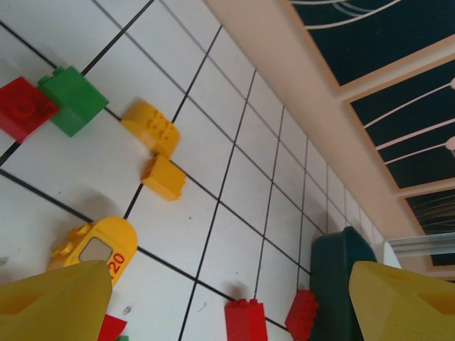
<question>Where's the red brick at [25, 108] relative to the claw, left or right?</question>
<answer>left</answer>
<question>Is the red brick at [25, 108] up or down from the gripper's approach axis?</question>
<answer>up</answer>
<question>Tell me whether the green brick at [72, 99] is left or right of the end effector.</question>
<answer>left</answer>
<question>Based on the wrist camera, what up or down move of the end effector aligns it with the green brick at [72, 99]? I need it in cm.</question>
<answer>up: 2.7 centimetres</answer>
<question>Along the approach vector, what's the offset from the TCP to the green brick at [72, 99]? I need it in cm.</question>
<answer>about 14.5 centimetres</answer>
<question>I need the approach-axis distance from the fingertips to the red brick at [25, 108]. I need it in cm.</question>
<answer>about 12.4 centimetres</answer>
